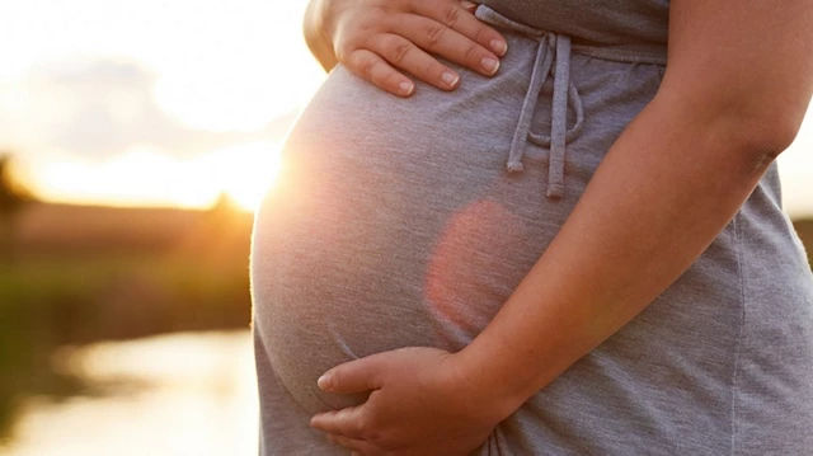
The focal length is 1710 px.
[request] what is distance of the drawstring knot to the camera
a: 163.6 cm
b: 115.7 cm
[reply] b
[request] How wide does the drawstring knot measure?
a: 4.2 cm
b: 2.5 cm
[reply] a
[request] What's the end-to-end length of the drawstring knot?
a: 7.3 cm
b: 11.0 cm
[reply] b
